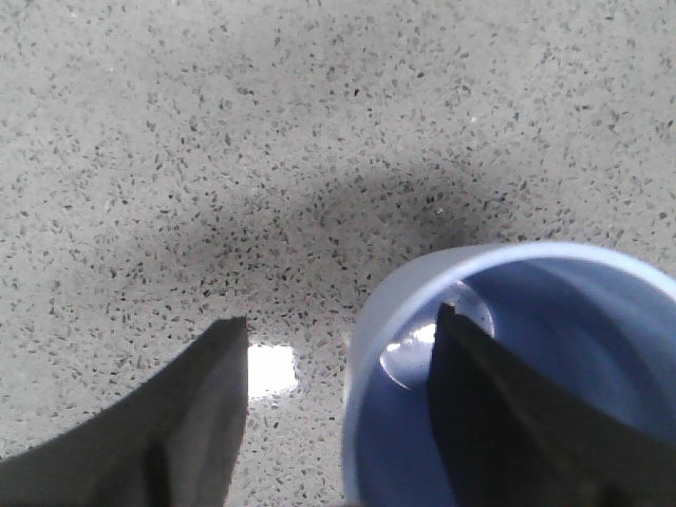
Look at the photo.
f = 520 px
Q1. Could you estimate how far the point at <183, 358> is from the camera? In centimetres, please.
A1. 9.6 cm

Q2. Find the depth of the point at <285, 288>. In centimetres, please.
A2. 19.6 cm

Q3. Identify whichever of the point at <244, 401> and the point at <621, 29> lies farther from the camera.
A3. the point at <621, 29>

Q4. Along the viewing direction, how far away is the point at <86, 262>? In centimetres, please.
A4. 19.4 cm

